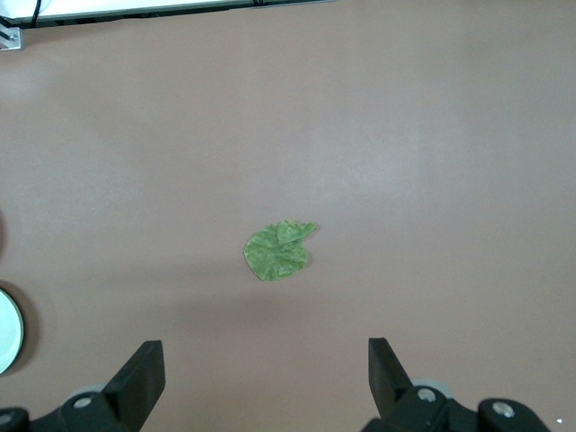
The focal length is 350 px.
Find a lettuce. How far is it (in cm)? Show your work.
Pixel: (278, 250)
Edge pixels: (274, 223), (291, 274)
Span in pixels = sqrt((291 - 274)**2 + (274 - 223)**2) = 54 px
Actual span ~ 10.0 cm
Distance from the camera = focal length * actual span / span in pixels = 350 * 10.0 / 54 = 64.8 cm
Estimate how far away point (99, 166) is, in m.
0.662
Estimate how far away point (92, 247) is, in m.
0.670
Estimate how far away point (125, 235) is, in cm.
66.5
